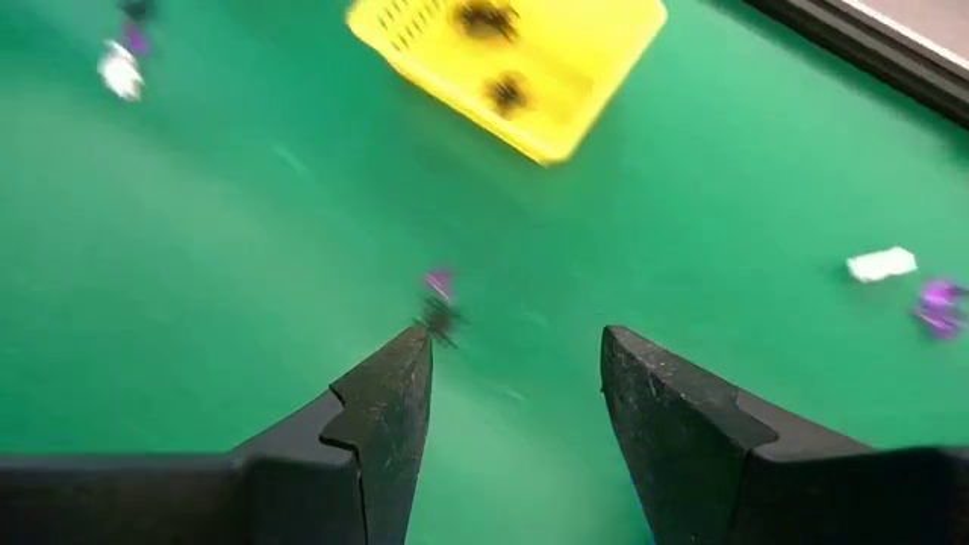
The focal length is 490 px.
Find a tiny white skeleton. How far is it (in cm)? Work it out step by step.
Pixel: (118, 62)
Opposite edges: (107, 85), (134, 58)
Size in pixels = sqrt((134 - 107)^2 + (85 - 58)^2) = 38 px
Real size: about 2.9 cm
Distance = focal length * real size / size in pixels = 490 * 2.9 / 38 = 37.4 cm
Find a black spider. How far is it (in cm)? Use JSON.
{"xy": [506, 93], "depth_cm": 33.1}
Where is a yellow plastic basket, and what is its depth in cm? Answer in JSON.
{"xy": [573, 47], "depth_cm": 33.3}
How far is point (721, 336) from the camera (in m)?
0.304
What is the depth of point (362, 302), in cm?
32.4
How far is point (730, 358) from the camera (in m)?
0.302
